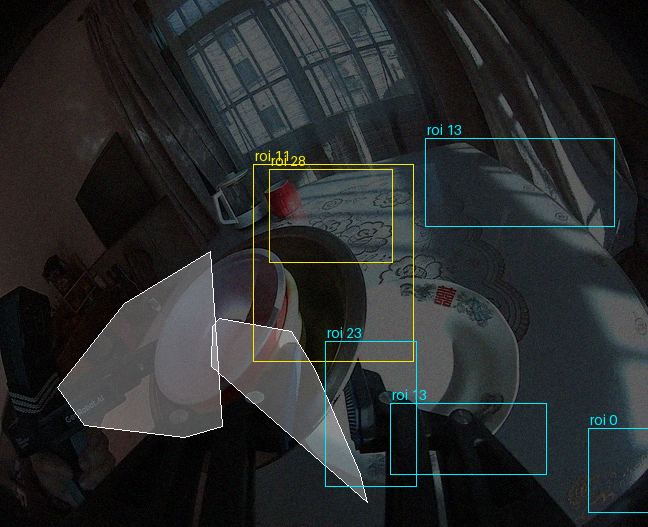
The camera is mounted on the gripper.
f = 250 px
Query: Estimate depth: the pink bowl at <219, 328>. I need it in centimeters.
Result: About 17.7 centimetres
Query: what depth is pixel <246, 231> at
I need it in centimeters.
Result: About 74.9 centimetres
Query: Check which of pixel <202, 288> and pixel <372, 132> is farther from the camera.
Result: Pixel <372, 132>
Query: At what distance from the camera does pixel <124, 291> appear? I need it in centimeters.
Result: About 181.4 centimetres
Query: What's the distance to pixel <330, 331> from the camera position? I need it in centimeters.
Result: About 12.8 centimetres
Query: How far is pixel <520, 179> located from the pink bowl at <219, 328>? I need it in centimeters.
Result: About 61.9 centimetres
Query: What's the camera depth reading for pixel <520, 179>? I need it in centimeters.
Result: About 38.0 centimetres
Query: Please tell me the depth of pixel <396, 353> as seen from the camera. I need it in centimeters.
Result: About 22.7 centimetres
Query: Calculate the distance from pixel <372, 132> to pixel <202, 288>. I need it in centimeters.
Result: About 105.1 centimetres
